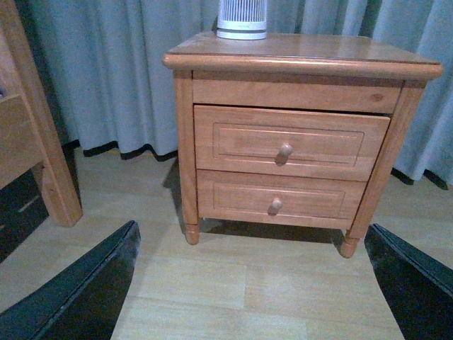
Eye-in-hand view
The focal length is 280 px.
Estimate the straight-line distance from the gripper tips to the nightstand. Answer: about 445 mm
